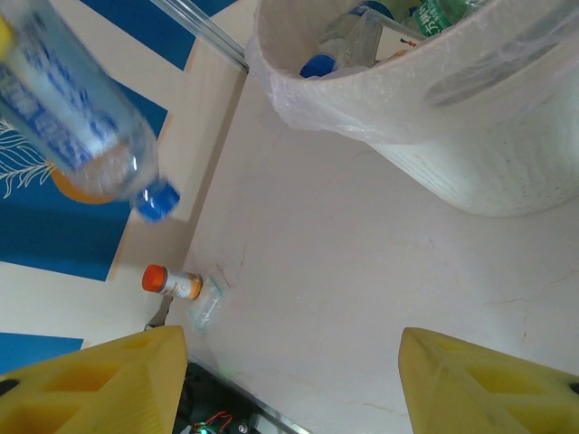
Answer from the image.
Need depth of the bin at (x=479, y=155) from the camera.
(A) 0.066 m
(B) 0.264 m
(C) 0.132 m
(B)
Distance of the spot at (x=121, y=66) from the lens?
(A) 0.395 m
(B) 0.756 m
(B)
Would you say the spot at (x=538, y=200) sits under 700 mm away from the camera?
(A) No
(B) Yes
(B)
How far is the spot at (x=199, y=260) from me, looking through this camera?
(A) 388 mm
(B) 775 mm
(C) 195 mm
(B)
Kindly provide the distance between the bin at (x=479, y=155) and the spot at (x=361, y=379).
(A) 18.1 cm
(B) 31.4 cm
(B)
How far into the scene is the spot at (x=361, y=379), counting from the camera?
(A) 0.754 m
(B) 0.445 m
(B)
